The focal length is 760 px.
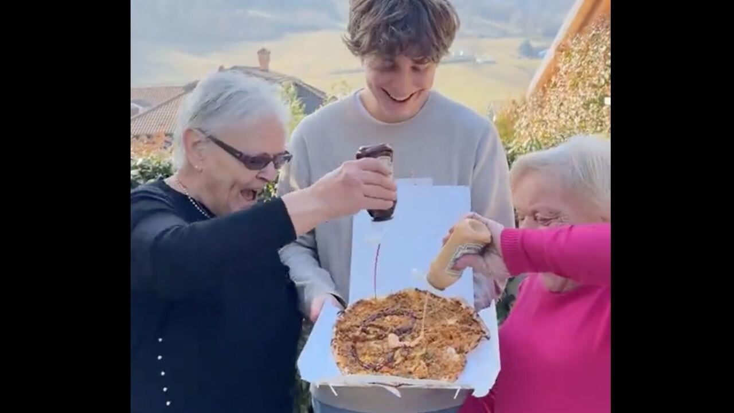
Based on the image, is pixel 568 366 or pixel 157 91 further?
pixel 157 91

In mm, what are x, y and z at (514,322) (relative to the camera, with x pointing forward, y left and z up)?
(1511, -294, -231)

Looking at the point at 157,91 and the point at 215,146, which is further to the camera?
the point at 157,91

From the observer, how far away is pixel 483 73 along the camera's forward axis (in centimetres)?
182

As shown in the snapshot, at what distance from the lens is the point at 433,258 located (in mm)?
1597

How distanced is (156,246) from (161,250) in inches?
0.5

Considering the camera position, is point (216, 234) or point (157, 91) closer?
point (216, 234)

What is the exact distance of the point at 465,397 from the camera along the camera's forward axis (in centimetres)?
159

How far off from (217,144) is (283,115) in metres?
0.14

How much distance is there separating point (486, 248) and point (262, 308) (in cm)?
45

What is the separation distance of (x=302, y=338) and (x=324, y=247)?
44cm

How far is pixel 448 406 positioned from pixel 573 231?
515 millimetres

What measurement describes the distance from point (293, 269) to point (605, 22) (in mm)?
869

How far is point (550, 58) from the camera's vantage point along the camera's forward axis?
189 cm

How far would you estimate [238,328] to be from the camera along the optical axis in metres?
1.42

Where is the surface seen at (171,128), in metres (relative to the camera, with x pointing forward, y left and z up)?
(1.64, 0.42, 0.17)

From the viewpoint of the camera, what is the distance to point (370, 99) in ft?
5.28

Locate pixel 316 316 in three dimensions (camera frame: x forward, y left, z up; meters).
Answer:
(1.49, 0.10, -0.22)

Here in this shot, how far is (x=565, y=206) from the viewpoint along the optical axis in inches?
55.3

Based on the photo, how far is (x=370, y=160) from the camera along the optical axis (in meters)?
1.46

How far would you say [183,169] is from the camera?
1.50 m
